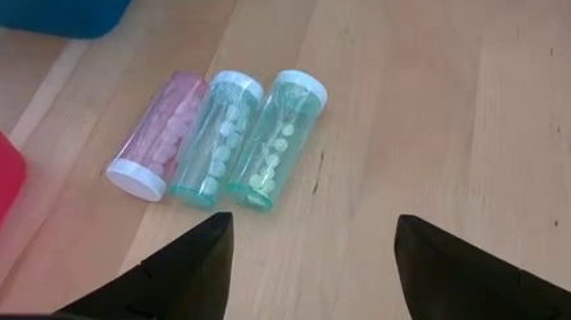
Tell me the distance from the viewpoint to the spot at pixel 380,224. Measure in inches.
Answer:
Somewhere near 7.5 in.
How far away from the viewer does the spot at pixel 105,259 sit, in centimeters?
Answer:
19.4 cm.
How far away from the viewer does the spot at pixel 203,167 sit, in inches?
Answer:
Depth: 7.6 in.
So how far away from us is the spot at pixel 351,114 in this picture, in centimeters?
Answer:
The depth is 22.0 cm.
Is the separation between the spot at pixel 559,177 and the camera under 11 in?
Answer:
Yep
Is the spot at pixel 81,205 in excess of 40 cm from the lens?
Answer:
Nope
